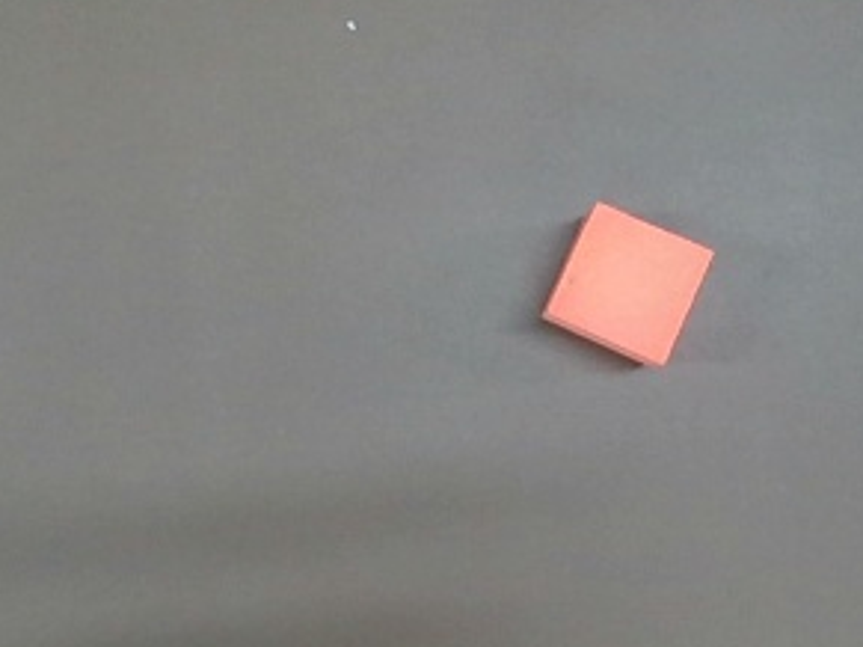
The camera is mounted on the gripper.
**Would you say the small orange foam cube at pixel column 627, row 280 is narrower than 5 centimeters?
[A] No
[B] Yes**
A

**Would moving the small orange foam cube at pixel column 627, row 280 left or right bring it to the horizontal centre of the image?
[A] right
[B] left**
B

